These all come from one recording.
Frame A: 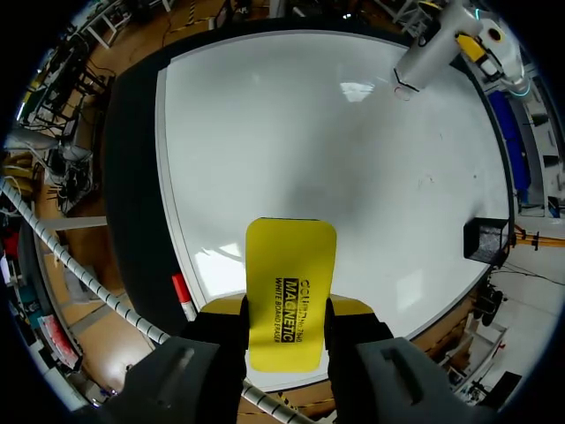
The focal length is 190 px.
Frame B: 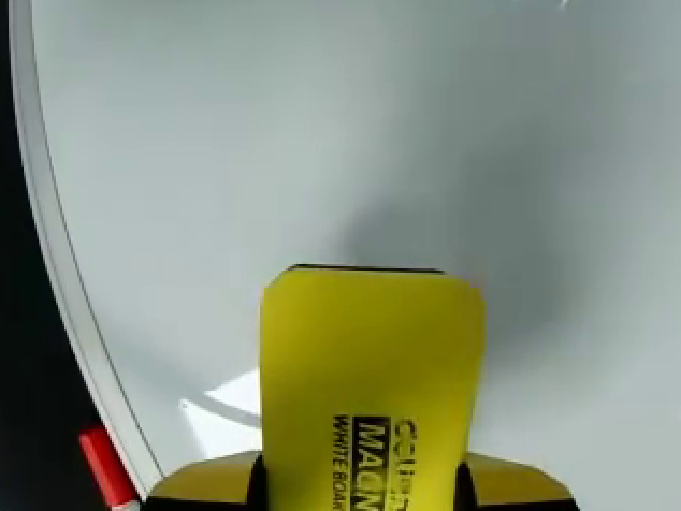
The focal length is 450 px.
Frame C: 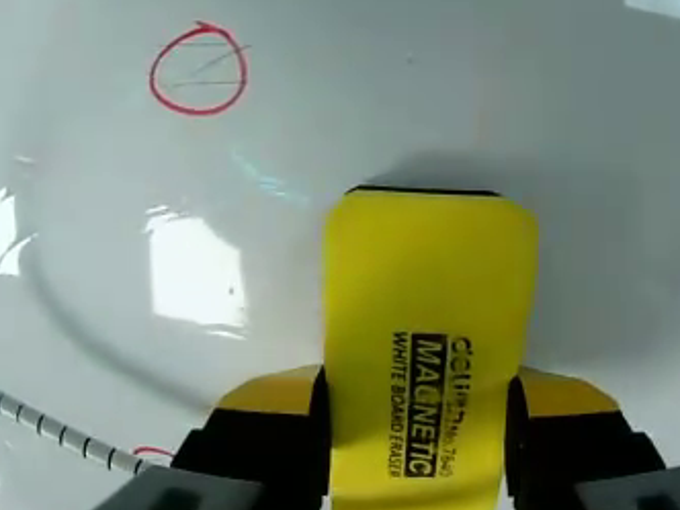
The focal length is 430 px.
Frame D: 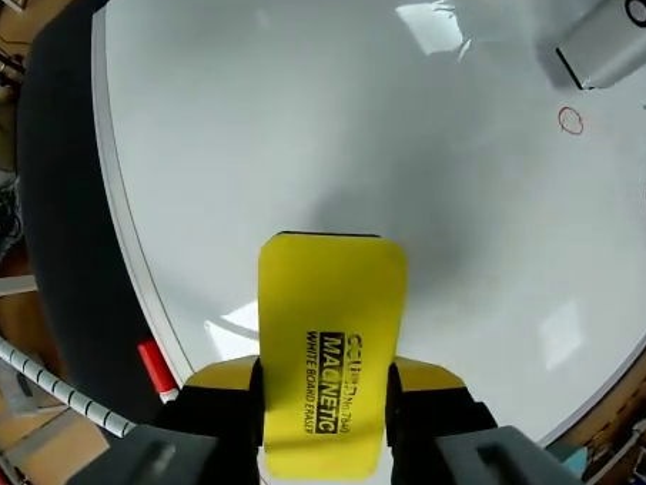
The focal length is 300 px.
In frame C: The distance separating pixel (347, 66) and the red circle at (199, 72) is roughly 4.7cm.
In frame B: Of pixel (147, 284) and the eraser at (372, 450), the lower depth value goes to the eraser at (372, 450).
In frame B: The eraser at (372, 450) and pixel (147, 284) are 12.8cm apart.
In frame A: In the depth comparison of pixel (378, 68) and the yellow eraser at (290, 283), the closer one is the yellow eraser at (290, 283).
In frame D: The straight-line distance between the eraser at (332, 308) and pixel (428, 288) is 10.4cm.
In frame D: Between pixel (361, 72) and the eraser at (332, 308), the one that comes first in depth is the eraser at (332, 308).
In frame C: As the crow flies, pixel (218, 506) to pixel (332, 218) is 6.0cm.
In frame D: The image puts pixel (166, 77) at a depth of 17.3cm.
